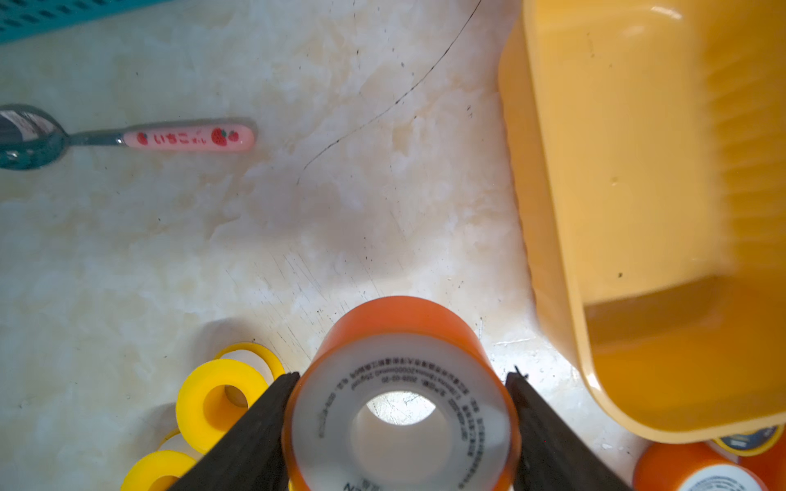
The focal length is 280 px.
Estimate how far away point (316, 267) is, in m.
0.19
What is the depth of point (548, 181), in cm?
12.9
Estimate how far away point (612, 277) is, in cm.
18.9
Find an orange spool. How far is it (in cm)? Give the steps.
Location: (399, 343)
Endpoints: (292, 393), (507, 393)
Apparent span = 507 - 292 = 215 px
Physical span ≈ 5.8 cm
Distance = focal length * physical span / apparent span = 280 * 5.8 / 215 = 7.6 cm
